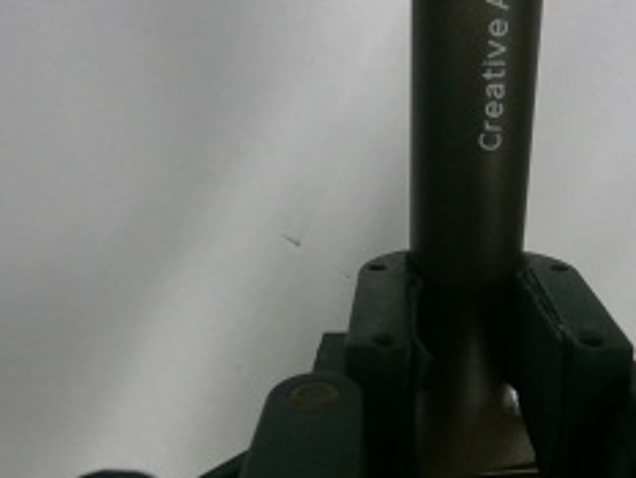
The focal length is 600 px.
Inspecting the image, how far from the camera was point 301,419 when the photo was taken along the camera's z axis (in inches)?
2.45

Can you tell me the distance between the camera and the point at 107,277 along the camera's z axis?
0.556 feet

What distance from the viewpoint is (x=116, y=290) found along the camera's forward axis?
0.559 ft

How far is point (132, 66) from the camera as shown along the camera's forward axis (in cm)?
15.5

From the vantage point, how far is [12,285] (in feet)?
0.55

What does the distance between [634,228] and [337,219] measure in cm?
9.6

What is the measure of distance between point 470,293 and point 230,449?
0.435ft

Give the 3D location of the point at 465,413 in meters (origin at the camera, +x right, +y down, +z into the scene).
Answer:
(0.022, 0.026, 0.084)

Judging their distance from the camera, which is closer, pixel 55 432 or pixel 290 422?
pixel 290 422

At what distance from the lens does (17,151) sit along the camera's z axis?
0.16m

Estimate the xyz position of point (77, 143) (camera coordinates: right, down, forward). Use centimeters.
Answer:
(-5.8, -2.3, 15.9)

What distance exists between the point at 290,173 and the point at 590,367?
114mm

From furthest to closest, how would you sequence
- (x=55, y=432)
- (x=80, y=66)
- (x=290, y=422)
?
(x=55, y=432), (x=80, y=66), (x=290, y=422)

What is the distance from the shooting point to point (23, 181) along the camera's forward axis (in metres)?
0.16

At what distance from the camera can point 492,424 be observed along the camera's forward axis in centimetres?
8.4

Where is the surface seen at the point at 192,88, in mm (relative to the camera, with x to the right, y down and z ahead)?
(-31, -38, 158)

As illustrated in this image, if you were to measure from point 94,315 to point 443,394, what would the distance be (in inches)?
4.62

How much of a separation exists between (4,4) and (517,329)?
0.14 metres

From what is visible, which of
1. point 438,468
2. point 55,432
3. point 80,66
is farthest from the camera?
point 55,432

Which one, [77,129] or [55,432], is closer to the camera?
[77,129]

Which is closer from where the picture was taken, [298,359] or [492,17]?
[492,17]

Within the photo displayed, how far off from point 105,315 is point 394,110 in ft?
0.32

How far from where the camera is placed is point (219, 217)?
16.7 centimetres
